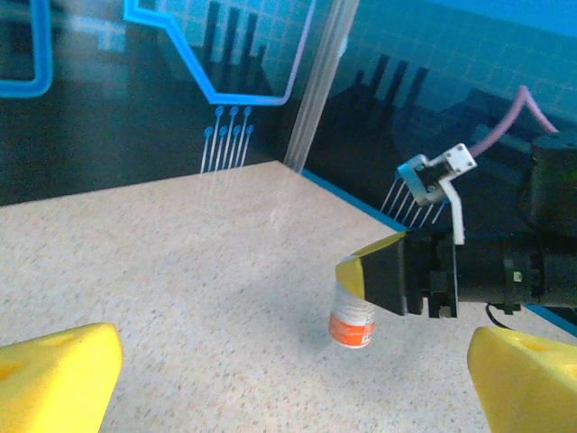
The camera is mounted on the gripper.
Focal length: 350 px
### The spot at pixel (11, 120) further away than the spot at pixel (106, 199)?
no

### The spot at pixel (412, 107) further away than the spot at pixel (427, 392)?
yes

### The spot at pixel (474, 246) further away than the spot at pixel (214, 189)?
no

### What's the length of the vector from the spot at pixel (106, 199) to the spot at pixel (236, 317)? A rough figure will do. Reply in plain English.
~0.28 m

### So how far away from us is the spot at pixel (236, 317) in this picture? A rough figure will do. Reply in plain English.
Roughly 0.40 m from the viewpoint.

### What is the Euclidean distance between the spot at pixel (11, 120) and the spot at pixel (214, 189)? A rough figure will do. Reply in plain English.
0.31 m

